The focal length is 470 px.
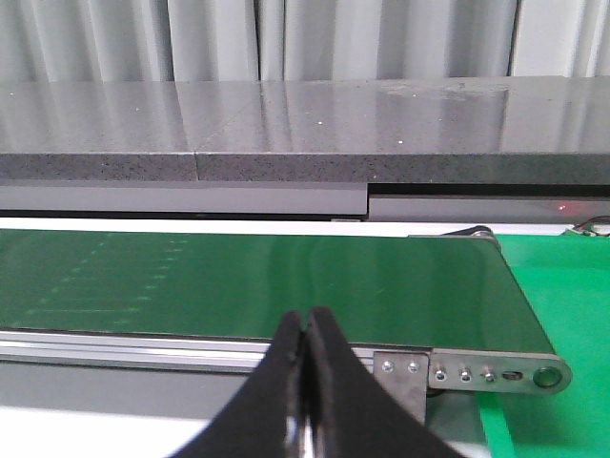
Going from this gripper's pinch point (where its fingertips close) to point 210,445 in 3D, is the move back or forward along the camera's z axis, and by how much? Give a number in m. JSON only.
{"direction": "back", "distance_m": 0.053}

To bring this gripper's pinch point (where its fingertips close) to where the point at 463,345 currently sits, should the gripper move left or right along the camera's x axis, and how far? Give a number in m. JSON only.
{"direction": "right", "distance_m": 0.097}

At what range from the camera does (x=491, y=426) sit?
28.7 cm

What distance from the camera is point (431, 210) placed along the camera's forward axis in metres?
0.625

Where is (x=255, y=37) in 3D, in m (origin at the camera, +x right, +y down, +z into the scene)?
(-0.118, -0.459, 1.203)

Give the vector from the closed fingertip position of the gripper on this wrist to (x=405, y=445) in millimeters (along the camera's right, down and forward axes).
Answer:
(11, -2, -54)

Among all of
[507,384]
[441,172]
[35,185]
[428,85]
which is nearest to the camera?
[507,384]

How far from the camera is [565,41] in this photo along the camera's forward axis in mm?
1103

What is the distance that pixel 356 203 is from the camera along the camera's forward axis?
2.070ft

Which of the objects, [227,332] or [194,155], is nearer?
[227,332]

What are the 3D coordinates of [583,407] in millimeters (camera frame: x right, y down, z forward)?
(197, 133, 331)

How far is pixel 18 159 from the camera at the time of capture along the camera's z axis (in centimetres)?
63.0

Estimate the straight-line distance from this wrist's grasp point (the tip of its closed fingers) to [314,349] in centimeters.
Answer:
2.5

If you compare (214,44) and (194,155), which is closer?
(194,155)

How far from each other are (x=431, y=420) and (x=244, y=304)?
0.154 m

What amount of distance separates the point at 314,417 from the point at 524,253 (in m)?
0.470

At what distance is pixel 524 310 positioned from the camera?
0.325m

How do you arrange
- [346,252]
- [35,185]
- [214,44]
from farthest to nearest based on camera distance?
[214,44] > [35,185] > [346,252]

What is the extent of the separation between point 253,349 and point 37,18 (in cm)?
127.4

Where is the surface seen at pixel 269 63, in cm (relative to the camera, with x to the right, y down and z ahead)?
(-8.4, -39.6, 121.0)

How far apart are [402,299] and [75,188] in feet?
1.658

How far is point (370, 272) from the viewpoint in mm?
376

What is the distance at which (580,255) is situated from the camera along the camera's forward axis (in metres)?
0.494

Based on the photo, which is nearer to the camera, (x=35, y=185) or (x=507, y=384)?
(x=507, y=384)

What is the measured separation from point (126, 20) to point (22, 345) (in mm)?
1112

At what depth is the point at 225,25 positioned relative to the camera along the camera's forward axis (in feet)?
3.890

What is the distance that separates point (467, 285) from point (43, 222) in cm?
55.8
